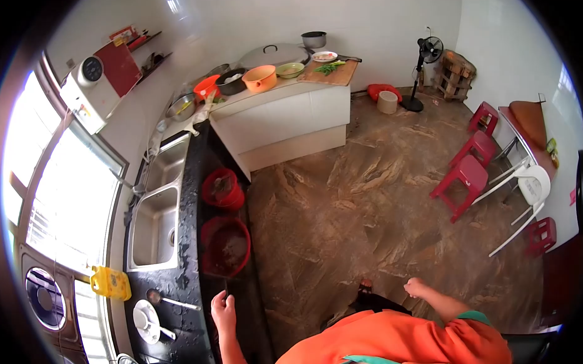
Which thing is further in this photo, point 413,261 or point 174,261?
point 413,261

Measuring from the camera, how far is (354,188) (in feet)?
4.932

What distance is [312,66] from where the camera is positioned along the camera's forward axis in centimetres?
114.5

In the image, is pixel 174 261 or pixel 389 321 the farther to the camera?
pixel 174 261

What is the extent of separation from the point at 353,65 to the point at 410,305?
5.691 ft

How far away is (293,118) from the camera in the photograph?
1371 mm

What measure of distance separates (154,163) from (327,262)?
135.8 centimetres

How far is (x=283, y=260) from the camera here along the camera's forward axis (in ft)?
4.318

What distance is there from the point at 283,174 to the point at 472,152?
6.357ft

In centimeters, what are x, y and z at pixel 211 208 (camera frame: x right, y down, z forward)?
(-55.4, 17.7, 124.6)

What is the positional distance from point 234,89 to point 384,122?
5.261ft

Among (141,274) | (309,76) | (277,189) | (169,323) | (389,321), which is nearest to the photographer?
(389,321)

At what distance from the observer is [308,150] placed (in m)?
1.713

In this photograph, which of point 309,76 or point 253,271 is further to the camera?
point 253,271

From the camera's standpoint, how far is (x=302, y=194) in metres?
1.552

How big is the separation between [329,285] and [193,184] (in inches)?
41.29

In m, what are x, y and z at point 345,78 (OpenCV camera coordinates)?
(0.313, -0.616, 0.986)

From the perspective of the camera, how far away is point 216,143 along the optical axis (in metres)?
1.196

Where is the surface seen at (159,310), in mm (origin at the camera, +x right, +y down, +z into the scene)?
(-563, 521, 516)

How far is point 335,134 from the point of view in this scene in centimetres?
163.7

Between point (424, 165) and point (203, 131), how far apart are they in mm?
1873

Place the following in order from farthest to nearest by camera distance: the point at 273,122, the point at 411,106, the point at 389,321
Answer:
the point at 411,106, the point at 273,122, the point at 389,321

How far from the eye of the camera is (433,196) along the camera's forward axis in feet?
4.236
